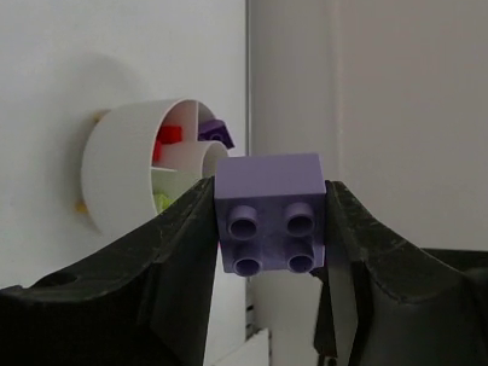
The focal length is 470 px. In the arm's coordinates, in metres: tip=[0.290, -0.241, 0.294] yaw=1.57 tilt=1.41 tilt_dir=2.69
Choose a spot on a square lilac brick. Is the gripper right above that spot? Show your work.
Square lilac brick: at (269, 197)
Spot straight below the gripper: left of the image
Offset right in the image ≈ -0.016 m, after correcting for the viewing angle (in raw pixels, the point is right of the landing spot)
Offset up in the image ≈ -0.004 m
Image right, in the arm's axes = (cos(yaw), sin(yaw)) = (cos(1.57), sin(1.57)) = (0.001, 1.000)
Image up, in the arm's axes = (-sin(yaw), cos(yaw)) = (-1.000, 0.001)
Move = offset right × image right + offset up × image up = -0.016 × (0.001, 1.000) + (-0.004) × (-1.000, 0.001) = (0.004, -0.016) m
New position = tip + move = (0.290, -0.241) + (0.004, -0.016) = (0.294, -0.257) m
Distance to move = √(0.004² + (-0.016)²) = 0.016 m
Lined up (within 0.02 m)? 0.016 < 0.02, so yes
